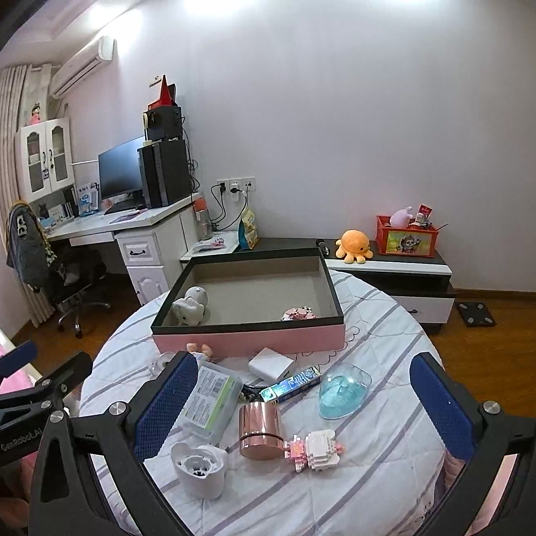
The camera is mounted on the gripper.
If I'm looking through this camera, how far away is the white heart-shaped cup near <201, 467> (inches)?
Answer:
7.2 inches.
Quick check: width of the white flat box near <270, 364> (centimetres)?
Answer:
Approximately 4.4 centimetres.
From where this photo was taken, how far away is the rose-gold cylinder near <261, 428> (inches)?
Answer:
Depth: 8.6 inches.
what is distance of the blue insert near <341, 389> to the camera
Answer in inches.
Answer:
It's about 11.7 inches away.
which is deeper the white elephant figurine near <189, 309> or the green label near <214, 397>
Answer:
It's the white elephant figurine.
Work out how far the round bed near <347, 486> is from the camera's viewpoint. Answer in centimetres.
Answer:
That's 18.6 centimetres.
